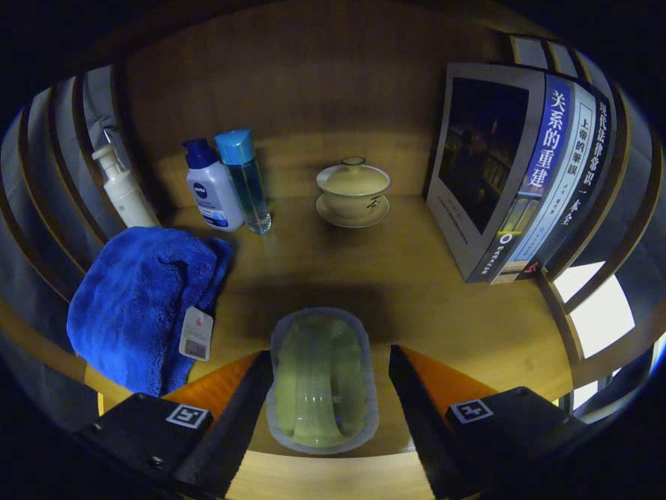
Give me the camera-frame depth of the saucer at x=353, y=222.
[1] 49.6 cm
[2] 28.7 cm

2

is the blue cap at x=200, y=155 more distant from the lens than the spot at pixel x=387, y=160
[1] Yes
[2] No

2

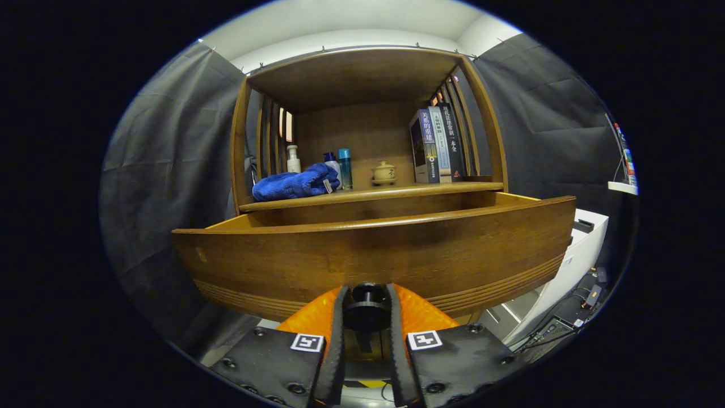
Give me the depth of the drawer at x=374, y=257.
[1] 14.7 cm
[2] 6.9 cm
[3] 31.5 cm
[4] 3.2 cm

1

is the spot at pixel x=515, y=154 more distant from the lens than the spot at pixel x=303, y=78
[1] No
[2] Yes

2

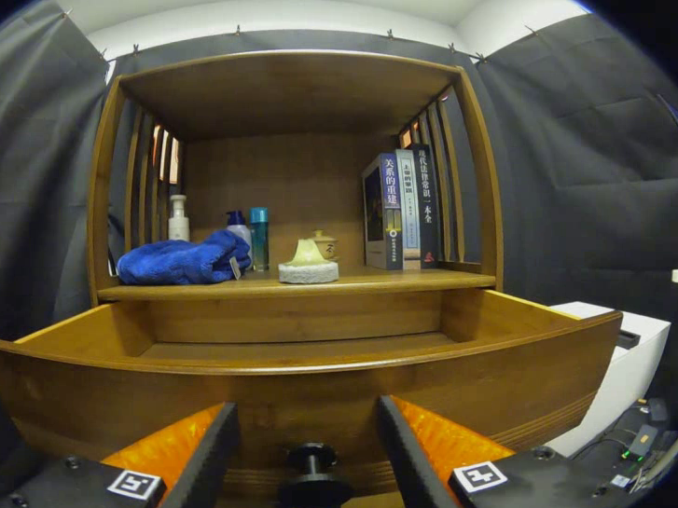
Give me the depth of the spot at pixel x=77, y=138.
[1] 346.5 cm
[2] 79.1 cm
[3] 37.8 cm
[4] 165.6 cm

2

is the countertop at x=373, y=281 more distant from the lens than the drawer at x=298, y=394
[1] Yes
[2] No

1

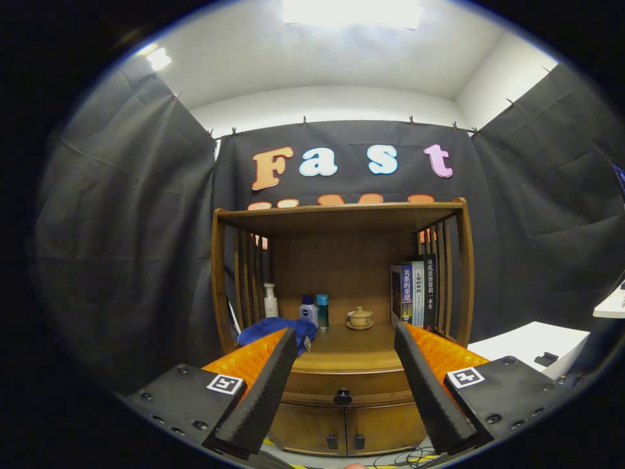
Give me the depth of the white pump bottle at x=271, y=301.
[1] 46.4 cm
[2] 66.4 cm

2

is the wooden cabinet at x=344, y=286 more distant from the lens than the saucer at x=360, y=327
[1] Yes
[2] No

1

